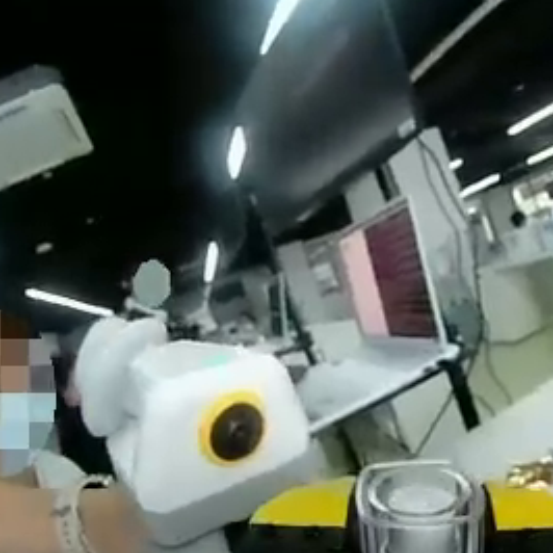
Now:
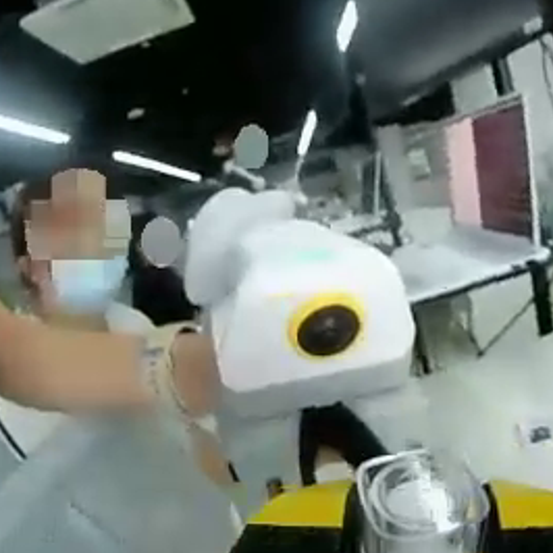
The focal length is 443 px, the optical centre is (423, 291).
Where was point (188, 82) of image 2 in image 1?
[91, 213]
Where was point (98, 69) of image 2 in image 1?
[6, 201]
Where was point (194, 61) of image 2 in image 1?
[96, 190]
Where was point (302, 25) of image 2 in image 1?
[196, 148]
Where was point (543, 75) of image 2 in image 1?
[425, 174]
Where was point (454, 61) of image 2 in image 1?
[339, 172]
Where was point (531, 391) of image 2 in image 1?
hidden
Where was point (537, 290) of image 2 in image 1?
[455, 385]
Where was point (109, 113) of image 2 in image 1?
[19, 247]
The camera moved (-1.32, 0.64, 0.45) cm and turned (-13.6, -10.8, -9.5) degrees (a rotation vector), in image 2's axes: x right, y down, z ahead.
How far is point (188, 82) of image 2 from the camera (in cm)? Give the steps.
Same point in image 1: (91, 213)
Lens distortion: too large to triangulate
Estimated depth ≈ 333.9 cm
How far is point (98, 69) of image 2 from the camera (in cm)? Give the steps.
Same point in image 1: (6, 201)
Lens distortion: too large to triangulate
Estimated depth ≈ 258.9 cm
